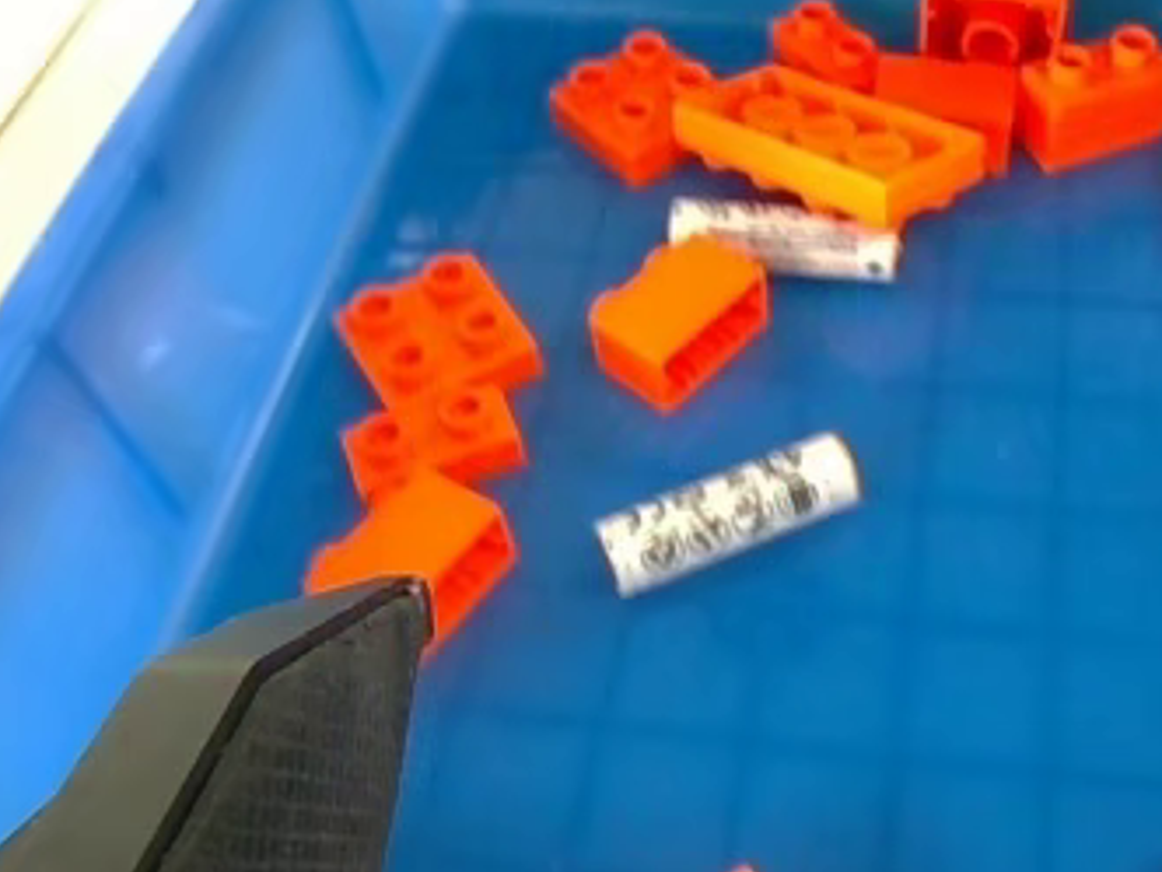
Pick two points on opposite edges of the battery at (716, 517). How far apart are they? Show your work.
Physical size ≈ 4.5 cm
Endpoints: (609, 560), (853, 462)
Apparent size = √((853 - 609)² + (560 - 462)²) = 263 px
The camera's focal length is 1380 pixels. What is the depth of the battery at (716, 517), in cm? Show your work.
Depth = focal length · physical size / apparent size = 1380 · 4.5 / 263 = 23.6 cm
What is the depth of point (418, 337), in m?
0.26
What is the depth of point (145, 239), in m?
0.22
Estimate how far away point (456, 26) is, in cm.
32.7
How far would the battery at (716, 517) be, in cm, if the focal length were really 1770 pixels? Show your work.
Depth = focal length · physical size / apparent size = 1770 · 4.5 / 263 = 30.3 cm
